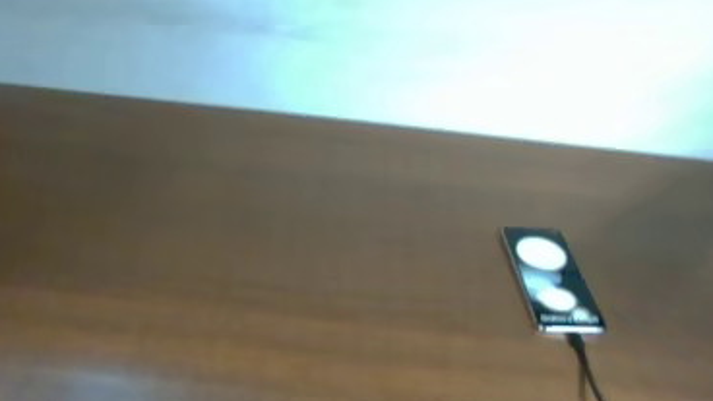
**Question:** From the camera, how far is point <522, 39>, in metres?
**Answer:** 0.863

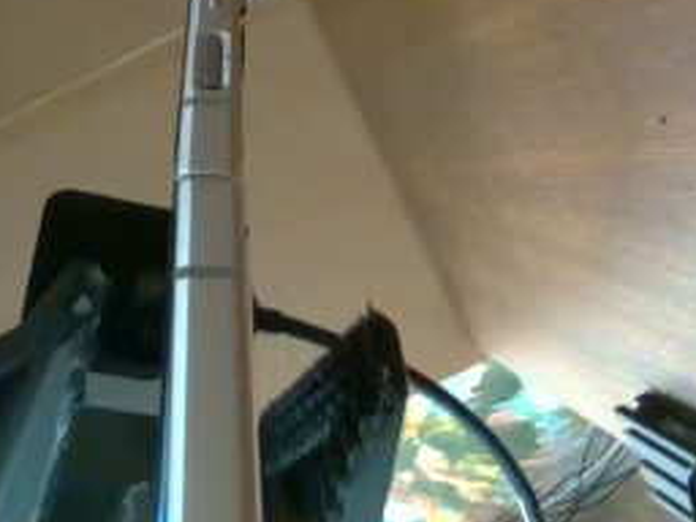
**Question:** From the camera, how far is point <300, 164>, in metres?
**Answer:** 0.821

